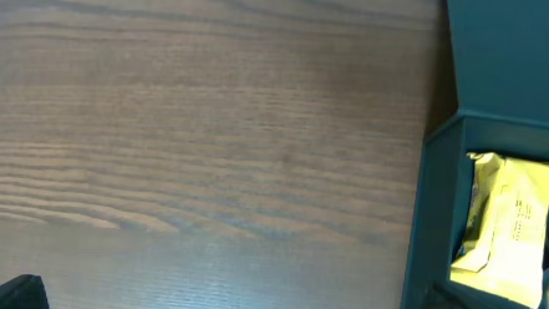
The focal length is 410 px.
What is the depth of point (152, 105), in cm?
40.3
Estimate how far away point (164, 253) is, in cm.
37.2
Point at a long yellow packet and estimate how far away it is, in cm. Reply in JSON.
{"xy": [496, 267], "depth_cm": 30.0}
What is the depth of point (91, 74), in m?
0.421
